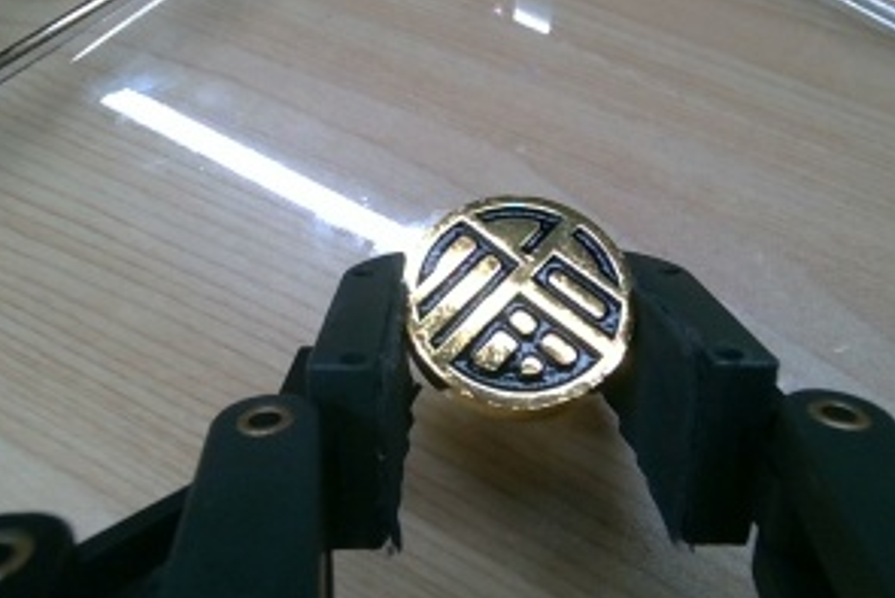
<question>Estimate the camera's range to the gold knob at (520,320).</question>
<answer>It's roughly 7.7 centimeters from the lens.</answer>
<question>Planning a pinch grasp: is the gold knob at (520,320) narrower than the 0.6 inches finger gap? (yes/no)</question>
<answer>No</answer>
